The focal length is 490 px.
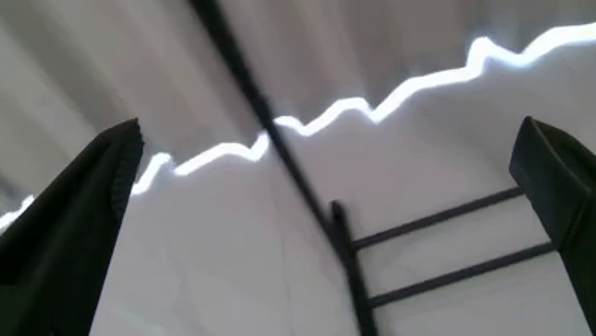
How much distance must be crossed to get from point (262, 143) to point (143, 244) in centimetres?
40.5

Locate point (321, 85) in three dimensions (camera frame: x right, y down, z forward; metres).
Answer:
(0.059, -0.217, 1.288)

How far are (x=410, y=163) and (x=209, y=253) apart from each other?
1.702 feet

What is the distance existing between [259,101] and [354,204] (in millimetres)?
532

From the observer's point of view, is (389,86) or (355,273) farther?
(389,86)

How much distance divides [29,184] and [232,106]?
0.62 metres

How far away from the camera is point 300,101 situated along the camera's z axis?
1.31 metres

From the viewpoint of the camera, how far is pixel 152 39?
112.9cm

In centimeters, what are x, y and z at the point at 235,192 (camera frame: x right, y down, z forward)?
(-16.2, 6.2, 126.9)

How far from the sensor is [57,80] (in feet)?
3.80

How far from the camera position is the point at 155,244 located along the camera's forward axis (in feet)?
4.08

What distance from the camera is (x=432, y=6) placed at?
1.17 m

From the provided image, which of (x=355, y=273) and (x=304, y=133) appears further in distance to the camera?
(x=304, y=133)

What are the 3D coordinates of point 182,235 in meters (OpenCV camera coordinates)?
(-0.290, 0.169, 1.236)

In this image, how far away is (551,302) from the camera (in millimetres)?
881

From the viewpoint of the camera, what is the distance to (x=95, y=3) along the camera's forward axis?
1.06 m

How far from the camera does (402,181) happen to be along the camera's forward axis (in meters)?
1.14

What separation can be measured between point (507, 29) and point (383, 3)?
322mm

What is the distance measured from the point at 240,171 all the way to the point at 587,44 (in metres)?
0.93

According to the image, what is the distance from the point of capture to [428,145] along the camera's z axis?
3.873 feet
